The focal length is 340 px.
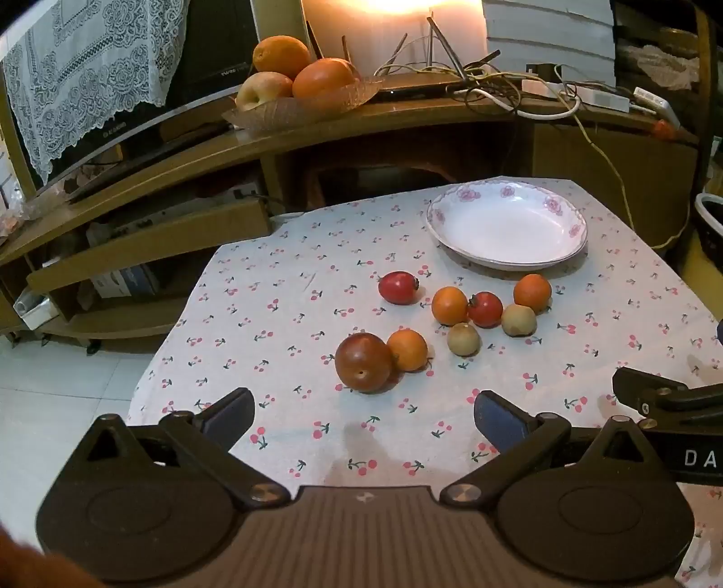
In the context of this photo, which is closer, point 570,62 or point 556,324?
point 556,324

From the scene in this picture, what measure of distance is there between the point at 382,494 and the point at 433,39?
856mm

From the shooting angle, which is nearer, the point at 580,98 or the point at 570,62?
the point at 580,98

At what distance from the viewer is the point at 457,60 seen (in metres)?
0.477

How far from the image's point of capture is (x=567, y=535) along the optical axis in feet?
0.135

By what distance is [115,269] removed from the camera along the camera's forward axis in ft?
1.606

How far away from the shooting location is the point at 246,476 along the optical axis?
0.065 m

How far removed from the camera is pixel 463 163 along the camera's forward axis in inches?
20.40

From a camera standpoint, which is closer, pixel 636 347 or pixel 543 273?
pixel 636 347

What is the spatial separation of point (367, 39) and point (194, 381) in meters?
0.789

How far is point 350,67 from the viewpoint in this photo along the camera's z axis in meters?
0.414

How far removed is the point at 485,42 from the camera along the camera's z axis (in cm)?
55.0

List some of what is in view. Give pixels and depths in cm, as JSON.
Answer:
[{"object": "dark red-brown plum", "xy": [363, 362], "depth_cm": 22.4}, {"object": "empty white floral plate", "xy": [506, 224], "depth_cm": 35.8}, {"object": "cherry-print tablecloth", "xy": [280, 326], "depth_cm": 31.0}, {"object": "fruit bowl", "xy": [298, 106], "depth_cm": 34.5}]

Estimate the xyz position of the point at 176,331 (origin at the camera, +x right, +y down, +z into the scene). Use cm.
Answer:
(-20.3, 1.9, 32.4)

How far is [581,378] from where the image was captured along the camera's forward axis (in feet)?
0.693

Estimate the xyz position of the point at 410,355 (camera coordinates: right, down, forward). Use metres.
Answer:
(0.034, 0.030, 0.238)

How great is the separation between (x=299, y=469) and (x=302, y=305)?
167 millimetres

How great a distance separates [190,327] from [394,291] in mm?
216
